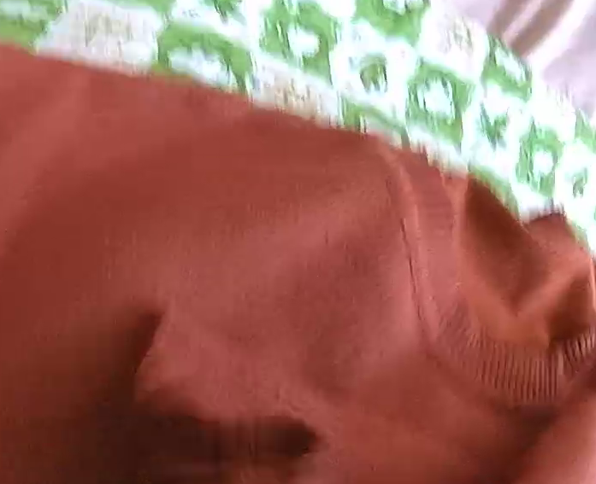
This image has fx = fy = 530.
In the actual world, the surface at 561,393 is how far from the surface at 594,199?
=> 0.172m
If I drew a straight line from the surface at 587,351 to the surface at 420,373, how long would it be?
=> 0.113m
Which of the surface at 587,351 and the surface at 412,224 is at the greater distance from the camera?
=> The surface at 587,351
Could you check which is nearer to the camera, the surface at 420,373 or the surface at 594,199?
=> The surface at 420,373
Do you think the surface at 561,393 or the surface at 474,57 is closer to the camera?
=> The surface at 561,393
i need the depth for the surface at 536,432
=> 0.186m
